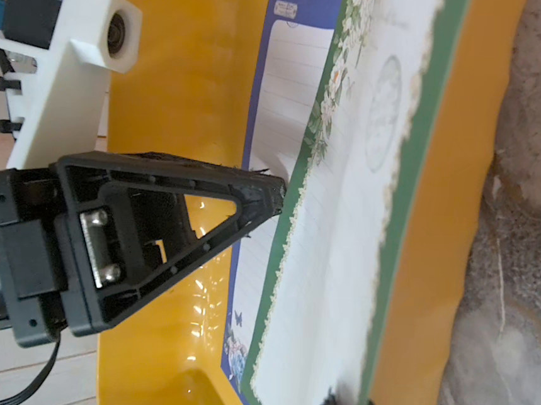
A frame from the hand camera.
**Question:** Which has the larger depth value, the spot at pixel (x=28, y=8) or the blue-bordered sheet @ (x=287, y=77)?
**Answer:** That's the blue-bordered sheet @ (x=287, y=77).

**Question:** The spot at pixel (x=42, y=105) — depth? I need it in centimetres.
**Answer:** Estimated at 19.8 cm.

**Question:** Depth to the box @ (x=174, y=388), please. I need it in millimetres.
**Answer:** 342 mm.

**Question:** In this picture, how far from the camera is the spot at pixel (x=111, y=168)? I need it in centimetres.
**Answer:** Close to 18.3 cm.

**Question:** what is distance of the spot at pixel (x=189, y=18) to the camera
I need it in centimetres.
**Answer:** Close to 27.0 cm.

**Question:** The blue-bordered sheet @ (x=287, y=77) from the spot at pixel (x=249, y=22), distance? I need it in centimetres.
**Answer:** Close to 5.0 cm.

